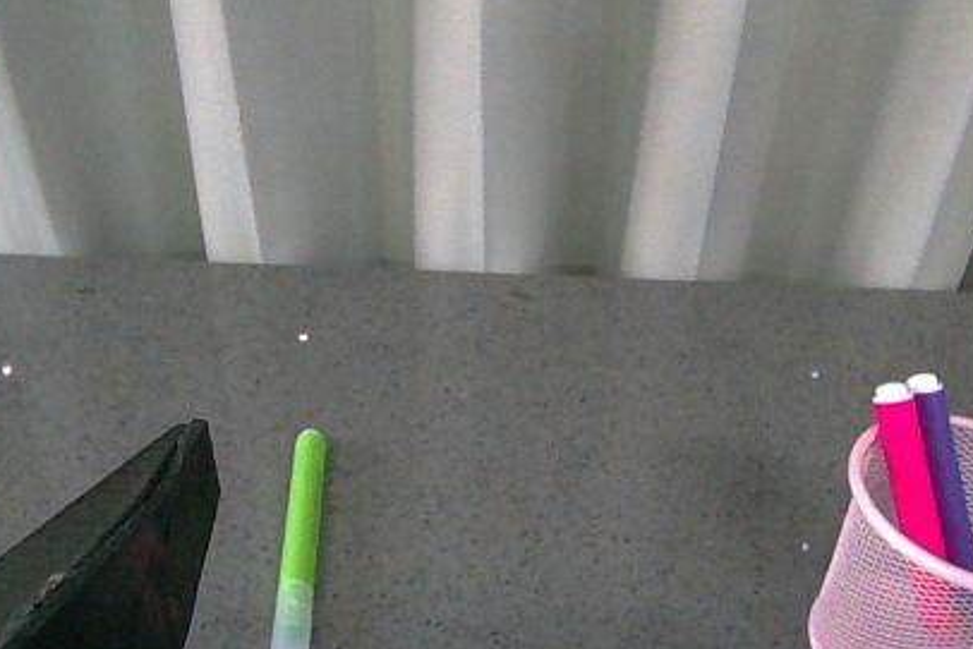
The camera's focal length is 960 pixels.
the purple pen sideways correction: right: 0.16 meters
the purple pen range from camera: 0.37 meters
